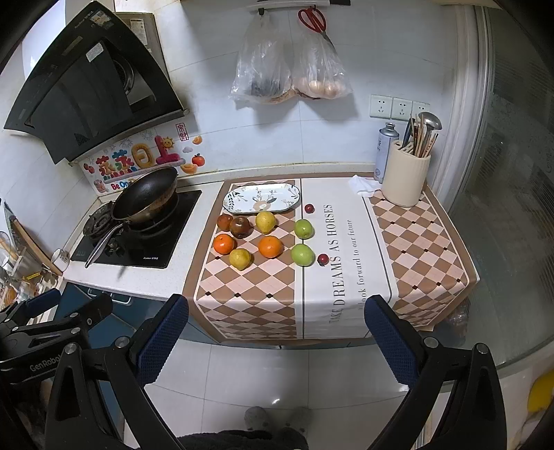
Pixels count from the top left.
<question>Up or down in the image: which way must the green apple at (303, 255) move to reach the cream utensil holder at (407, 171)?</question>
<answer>Up</answer>
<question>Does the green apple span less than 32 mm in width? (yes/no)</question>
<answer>No</answer>
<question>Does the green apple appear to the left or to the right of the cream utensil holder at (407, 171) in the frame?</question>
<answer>Left</answer>
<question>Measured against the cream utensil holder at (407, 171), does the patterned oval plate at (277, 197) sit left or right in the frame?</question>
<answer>Left</answer>
